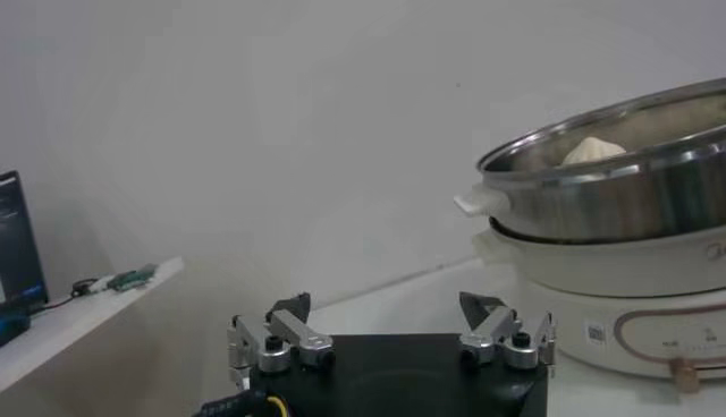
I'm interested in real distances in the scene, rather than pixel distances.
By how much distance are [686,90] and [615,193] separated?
0.277 metres

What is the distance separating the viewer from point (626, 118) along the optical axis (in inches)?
19.73

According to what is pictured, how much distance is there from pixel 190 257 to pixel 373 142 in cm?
45.6

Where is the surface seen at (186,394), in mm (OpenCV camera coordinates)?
(-414, 423, 871)

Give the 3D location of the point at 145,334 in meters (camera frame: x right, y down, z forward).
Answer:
(-0.492, 0.272, 0.840)

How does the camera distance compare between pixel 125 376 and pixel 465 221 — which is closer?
pixel 465 221

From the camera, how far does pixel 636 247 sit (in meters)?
0.304

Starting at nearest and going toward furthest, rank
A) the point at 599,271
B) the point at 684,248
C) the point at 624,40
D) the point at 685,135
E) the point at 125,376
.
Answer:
the point at 684,248 < the point at 599,271 < the point at 685,135 < the point at 624,40 < the point at 125,376

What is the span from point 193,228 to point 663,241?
2.492 feet

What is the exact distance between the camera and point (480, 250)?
0.436m

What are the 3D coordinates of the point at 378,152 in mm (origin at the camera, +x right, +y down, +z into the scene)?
(29, -118, 713)

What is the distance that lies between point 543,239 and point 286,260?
21.32 inches

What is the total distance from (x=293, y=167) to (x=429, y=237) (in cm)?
30.3

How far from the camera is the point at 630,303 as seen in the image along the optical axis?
327mm

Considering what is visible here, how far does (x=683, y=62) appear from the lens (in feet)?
2.096

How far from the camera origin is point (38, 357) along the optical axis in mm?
404

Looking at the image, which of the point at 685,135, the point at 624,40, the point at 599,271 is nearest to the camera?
the point at 599,271

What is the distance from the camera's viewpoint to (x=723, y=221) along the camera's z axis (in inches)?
11.03

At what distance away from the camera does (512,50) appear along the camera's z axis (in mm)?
654

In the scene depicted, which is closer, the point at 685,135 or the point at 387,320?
the point at 685,135

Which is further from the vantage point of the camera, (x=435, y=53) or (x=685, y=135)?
(x=435, y=53)

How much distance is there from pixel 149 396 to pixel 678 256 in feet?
3.393

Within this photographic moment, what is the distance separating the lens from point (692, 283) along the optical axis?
300 mm
